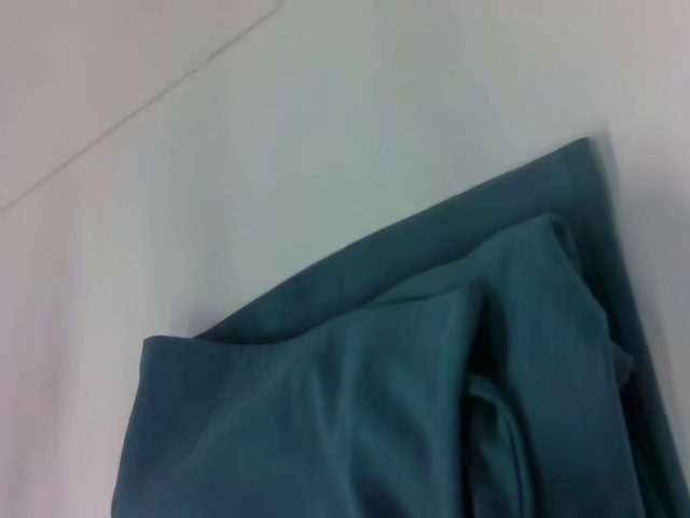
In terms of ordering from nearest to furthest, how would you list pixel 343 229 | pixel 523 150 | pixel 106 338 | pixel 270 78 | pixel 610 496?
pixel 610 496 < pixel 523 150 < pixel 343 229 < pixel 270 78 < pixel 106 338

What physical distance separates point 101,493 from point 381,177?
0.330 metres

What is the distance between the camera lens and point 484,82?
28.8cm

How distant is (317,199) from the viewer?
1.166 ft

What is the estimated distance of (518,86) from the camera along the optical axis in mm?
276

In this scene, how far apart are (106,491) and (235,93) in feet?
0.983

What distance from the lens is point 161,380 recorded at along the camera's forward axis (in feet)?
1.292

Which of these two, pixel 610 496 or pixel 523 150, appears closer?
pixel 610 496

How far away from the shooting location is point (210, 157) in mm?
433

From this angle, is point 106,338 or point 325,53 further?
point 106,338

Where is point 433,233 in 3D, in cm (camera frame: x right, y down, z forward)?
(3.6, -1.2, 28.0)

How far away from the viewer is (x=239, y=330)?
36.7 cm

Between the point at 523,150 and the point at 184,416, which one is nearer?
the point at 523,150

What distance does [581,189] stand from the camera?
0.779 feet

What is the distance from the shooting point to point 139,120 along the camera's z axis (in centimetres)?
50.6

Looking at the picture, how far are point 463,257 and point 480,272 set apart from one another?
0.038ft

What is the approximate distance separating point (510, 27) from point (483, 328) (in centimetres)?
13.0

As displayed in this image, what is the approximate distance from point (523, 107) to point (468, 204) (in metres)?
0.047

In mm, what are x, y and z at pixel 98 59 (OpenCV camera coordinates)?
(-217, -174, 568)

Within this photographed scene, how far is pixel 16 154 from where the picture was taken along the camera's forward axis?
683 millimetres

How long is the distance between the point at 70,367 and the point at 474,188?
0.408 meters

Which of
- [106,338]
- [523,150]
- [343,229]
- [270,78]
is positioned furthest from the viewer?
[106,338]

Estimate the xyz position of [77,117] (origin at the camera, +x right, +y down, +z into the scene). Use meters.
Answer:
(-0.243, -0.129, 0.586)
